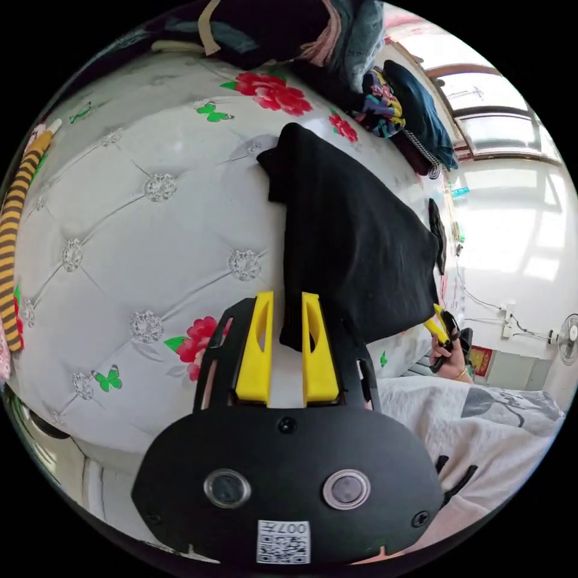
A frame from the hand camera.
Query: Which is nearer to us in this shot, pixel column 303, row 165 or pixel column 150, row 353?
Result: pixel column 150, row 353
Query: How far back from the lens is pixel column 166, row 415 (m)?
Result: 0.128
Query: What's the depth of pixel column 244, row 161 in this frame (m)?
Result: 0.162
Query: Check whether the distance from the camera to pixel column 268, row 160 exceeds 0.08 m.
Result: Yes
Query: Which object has the greater depth, pixel column 251, row 362 or pixel column 288, row 150?
Result: pixel column 288, row 150
